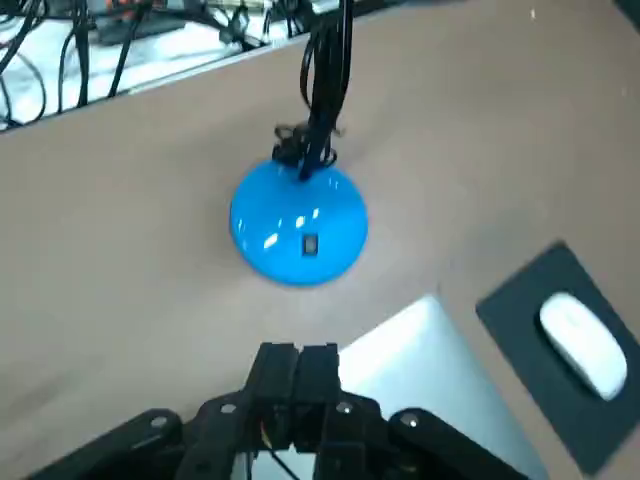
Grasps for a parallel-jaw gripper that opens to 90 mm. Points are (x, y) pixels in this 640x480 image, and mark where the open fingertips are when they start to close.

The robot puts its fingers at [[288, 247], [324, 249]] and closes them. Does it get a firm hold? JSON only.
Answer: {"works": true}

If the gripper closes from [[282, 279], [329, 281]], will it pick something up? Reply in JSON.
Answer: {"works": false, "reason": "misses"}

